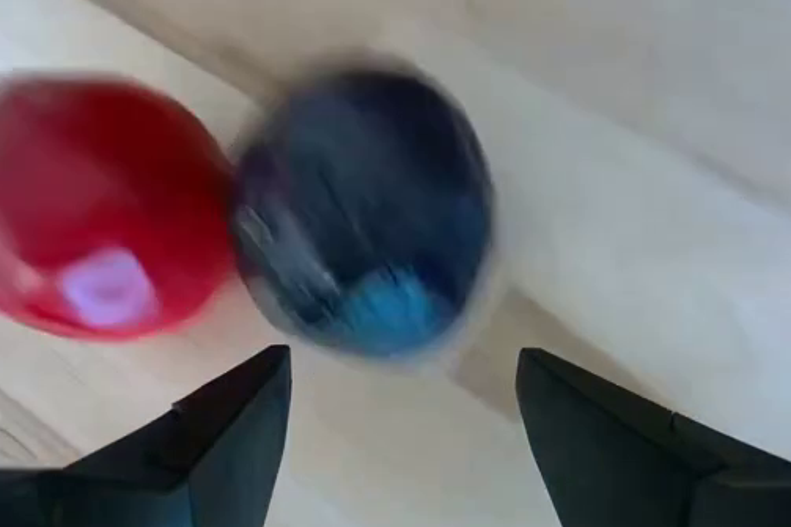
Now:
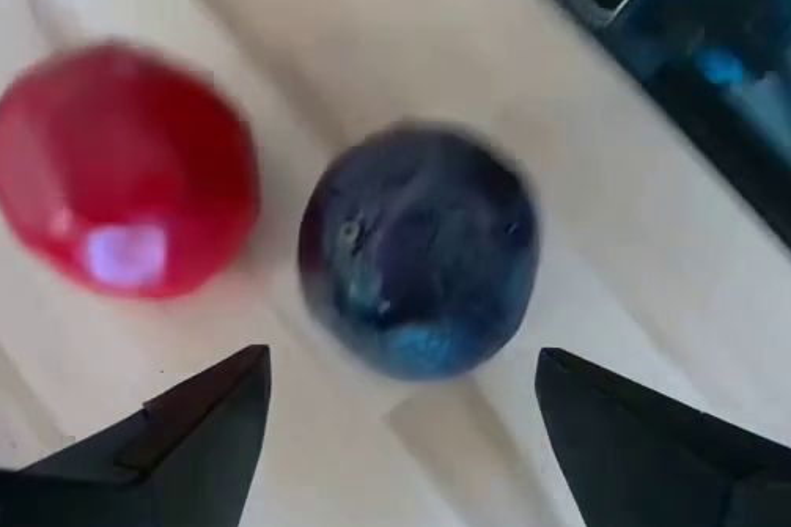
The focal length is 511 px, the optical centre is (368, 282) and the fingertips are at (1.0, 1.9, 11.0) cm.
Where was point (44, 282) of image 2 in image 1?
[64, 351]
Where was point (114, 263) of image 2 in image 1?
[100, 305]
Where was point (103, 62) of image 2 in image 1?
[18, 101]
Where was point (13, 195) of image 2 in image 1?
out of view
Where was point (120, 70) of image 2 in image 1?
[36, 103]
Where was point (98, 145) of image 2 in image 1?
[35, 188]
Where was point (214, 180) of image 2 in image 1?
[168, 184]
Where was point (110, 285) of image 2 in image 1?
[110, 329]
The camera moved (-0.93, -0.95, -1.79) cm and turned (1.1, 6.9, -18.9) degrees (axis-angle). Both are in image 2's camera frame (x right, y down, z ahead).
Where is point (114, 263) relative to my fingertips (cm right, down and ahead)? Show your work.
Same point in image 1: (100, 305)
Lens distortion: small
Without the rotation = (100, 305) rotated by (-1.1, -6.9, 18.9) degrees = (23, 212)
Parallax in x = 23 - 114 = -91 px
Pixels from centre = 23 - 368 = -345 px
Depth = (focal length × move right - pixels from centre × move ahead) / parallax = (511 × (-0.93) - (-345) × (-1.79)) / (-91) = (-475.23 - 617.55) / (-91) = -1092.78 / (-91) = 12.0 cm
Right of the camera = (x - centre x) × depth / focal length = (114 - 368) × 12.0 / 511 = -6.0 cm
Down from the camera = (y - centre y) × depth / focal length = (263 - 282) × 12.0 / 511 = -0.4 cm
From the fingertips = (right, down, depth) - fingertips = (-6.0, -0.4, 12.0) - (1.0, 1.9, 11.0) = (-7.0, -2.3, 1.0) cm
Would the fingertips close on that exact spot? no
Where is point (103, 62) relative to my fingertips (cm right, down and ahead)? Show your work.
Same point in image 1: (18, 101)
Lens distortion: small
Without the rotation = (18, 101) rotated by (-1.1, -6.9, 18.9) degrees = (10, -25)
Parallax in x = 10 - 103 = -93 px
Pixels from centre = 10 - 368 = -358 px
Depth = (focal length × move right - pixels from centre × move ahead) / parallax = (511 × (-0.93) - (-358) × (-1.79)) / (-93) = (-475.23 - 640.82) / (-93) = -1116.05 / (-93) = 12.0 cm
Right of the camera = (x - centre x) × depth / focal length = (103 - 368) × 12.0 / 511 = -6.2 cm
Down from the camera = (y - centre y) × depth / focal length = (62 - 282) × 12.0 / 511 = -5.2 cm
From the fingertips = (right, down, depth) - fingertips = (-6.2, -5.2, 12.0) - (1.0, 1.9, 11.0) = (-7.2, -7.1, 1.0) cm
Would the fingertips close on that exact spot? no
